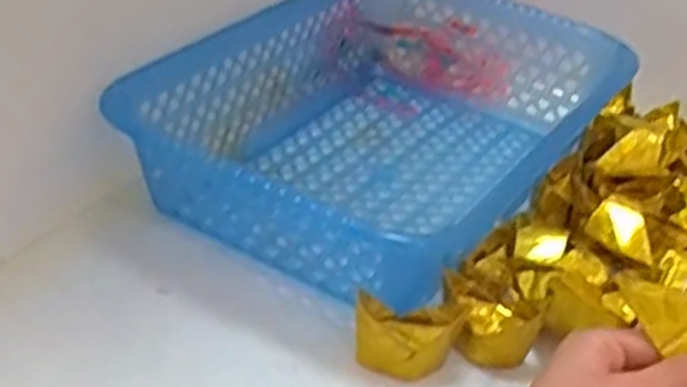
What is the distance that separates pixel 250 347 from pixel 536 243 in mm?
192

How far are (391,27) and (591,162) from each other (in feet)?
0.750

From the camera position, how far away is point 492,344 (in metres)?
0.509

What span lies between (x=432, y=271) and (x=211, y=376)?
0.130 m

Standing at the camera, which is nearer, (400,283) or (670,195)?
(400,283)

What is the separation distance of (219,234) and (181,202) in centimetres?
5.1

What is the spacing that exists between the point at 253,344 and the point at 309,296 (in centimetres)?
5.0

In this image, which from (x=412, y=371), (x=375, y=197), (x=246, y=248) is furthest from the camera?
(x=375, y=197)

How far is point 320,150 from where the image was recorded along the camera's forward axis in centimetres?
67.9

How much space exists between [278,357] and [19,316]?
13.9cm

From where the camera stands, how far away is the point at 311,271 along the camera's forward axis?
53.5 cm

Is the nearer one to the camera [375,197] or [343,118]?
[375,197]

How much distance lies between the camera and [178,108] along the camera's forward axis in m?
0.607

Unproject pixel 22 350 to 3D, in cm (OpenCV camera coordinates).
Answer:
(-16.5, 8.1, 48.9)

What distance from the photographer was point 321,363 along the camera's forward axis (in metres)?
0.508

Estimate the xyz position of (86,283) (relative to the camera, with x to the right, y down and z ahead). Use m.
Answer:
(-0.145, 0.051, 0.536)

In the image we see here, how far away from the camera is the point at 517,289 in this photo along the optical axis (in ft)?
1.747

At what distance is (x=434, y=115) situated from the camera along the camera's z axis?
73.5 centimetres

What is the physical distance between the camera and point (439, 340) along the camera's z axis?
489 millimetres

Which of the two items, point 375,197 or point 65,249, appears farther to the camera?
point 375,197

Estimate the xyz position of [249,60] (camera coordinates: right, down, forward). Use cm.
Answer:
(-6.5, -9.2, 65.8)

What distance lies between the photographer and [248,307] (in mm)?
535

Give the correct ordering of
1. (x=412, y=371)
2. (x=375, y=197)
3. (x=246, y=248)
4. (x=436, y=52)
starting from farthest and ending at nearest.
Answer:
(x=436, y=52) > (x=375, y=197) > (x=246, y=248) > (x=412, y=371)
